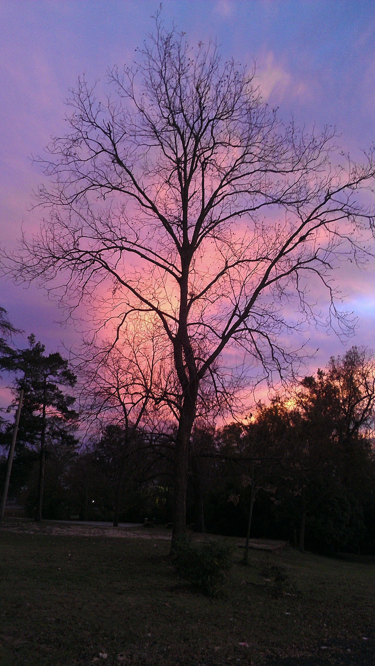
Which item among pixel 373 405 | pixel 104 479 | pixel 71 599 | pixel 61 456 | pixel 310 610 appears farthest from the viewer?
pixel 373 405

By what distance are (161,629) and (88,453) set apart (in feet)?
31.1

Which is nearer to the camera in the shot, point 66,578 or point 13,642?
point 13,642

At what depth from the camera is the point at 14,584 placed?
23.8ft

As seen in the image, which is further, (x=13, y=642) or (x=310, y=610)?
(x=310, y=610)

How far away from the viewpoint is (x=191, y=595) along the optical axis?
7.96 m

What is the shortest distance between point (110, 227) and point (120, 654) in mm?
8940

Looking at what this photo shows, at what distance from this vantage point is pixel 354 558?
2811 cm

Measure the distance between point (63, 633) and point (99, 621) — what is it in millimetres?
733

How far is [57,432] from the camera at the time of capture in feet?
89.3

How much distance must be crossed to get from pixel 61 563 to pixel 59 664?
19.6ft

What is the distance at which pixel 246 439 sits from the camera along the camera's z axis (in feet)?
49.7

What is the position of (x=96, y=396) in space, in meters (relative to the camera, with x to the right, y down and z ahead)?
(-1.88, 1.31, 10.03)

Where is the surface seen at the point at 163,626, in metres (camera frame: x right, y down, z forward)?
(-0.29, 3.62, 6.01)

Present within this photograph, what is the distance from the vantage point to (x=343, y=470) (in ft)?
87.7

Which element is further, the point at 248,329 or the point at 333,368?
the point at 333,368

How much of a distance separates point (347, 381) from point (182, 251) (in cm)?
2328

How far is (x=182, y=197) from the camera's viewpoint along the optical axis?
1238 cm

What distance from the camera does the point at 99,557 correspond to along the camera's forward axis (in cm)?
1143

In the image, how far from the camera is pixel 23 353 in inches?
1035

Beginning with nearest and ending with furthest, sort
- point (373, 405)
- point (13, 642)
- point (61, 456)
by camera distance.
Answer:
point (13, 642) < point (61, 456) < point (373, 405)

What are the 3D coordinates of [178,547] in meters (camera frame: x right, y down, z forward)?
(-0.15, 3.73, 8.47)

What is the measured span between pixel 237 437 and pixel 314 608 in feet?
21.9
